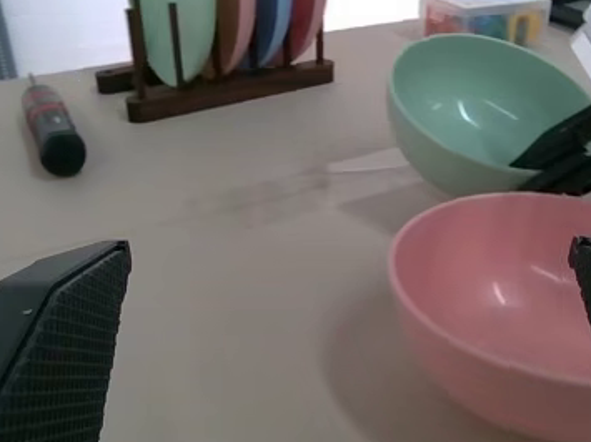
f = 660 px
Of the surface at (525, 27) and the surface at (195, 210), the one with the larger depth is the surface at (525, 27).
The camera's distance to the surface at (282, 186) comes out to 47.1 cm.
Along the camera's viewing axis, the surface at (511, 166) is 36.8 cm out.
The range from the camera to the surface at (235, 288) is 35.8 cm.
